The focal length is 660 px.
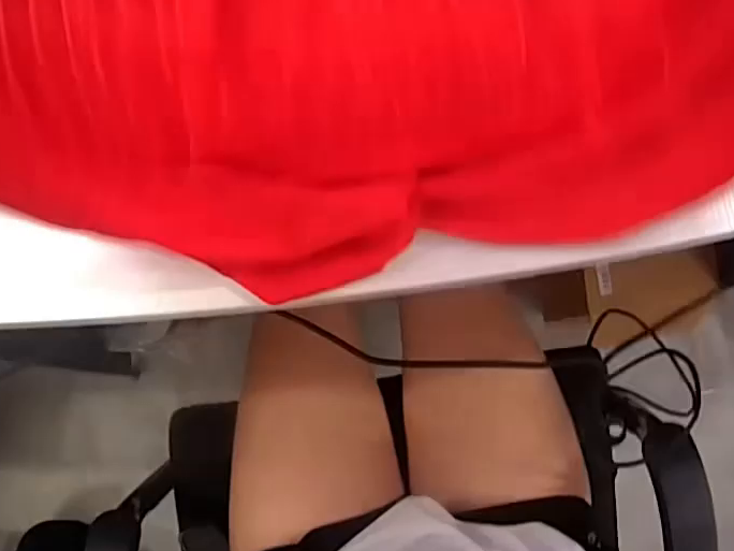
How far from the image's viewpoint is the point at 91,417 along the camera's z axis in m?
1.090

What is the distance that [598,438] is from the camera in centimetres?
63.4

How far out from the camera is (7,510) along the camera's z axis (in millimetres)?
1069

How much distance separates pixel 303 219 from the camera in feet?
1.202

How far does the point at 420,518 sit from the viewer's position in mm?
494

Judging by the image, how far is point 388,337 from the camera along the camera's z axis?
662 mm

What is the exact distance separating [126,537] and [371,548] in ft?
0.642

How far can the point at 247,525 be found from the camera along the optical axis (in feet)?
1.848

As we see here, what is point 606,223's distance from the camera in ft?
1.259

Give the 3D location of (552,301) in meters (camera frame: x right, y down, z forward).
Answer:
(0.274, 0.043, 0.951)

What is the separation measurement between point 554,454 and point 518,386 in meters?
0.072

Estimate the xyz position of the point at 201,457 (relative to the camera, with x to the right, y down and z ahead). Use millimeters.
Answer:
(-158, 186, 631)

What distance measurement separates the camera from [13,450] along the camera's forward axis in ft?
3.512

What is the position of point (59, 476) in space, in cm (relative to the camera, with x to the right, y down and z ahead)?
(-54.6, 39.2, 108.9)
